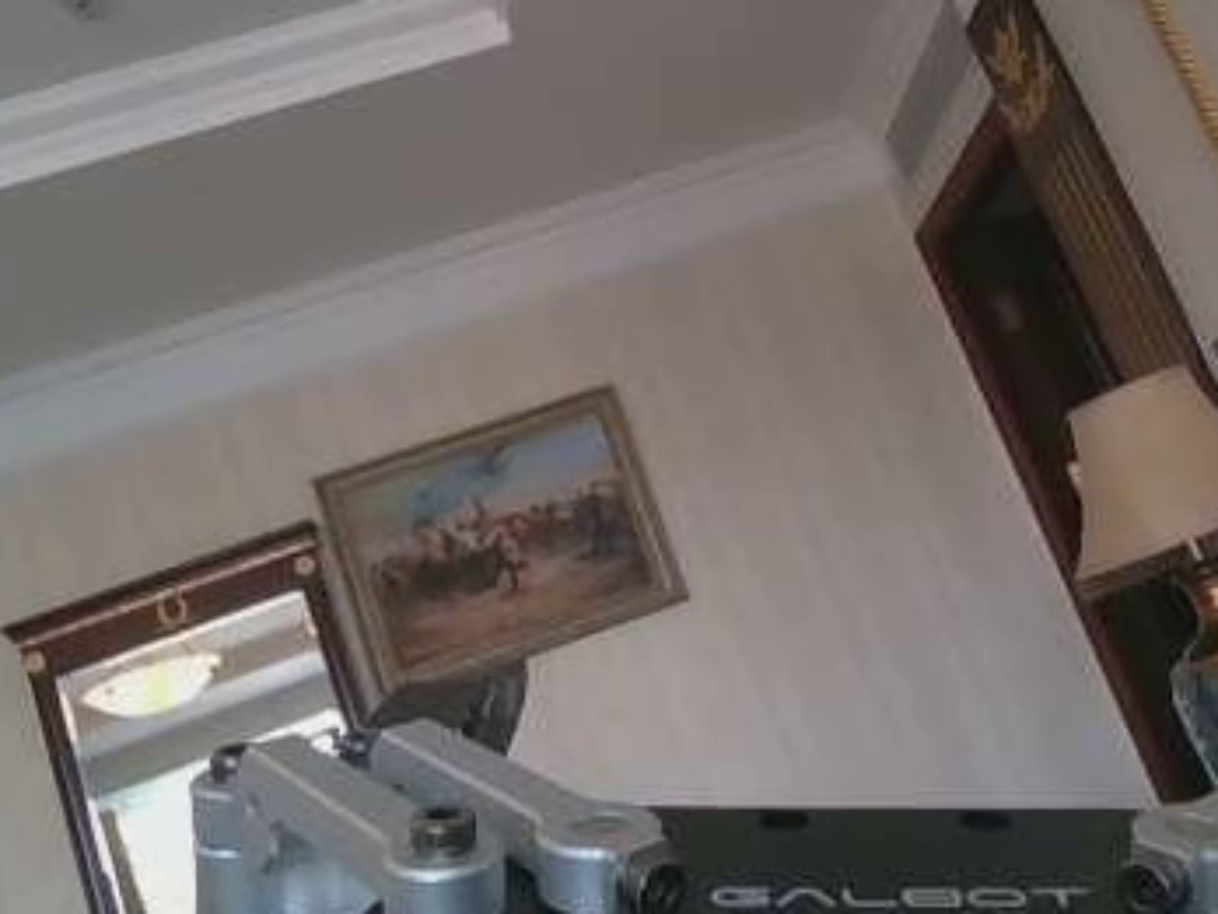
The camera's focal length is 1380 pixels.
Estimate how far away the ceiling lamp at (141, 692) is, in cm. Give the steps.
Real size ≈ 28.8 cm
Opposite edges: (96, 707), (215, 668)
Size in pixels = √((215 − 96)² + (707 − 668)²) = 125 px
Distance from the camera = focal length × real size / size in pixels = 1380 × 28.8 / 125 = 318.0 cm
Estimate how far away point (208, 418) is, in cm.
355.1
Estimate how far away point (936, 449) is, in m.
3.776
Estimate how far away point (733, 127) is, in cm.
373.5
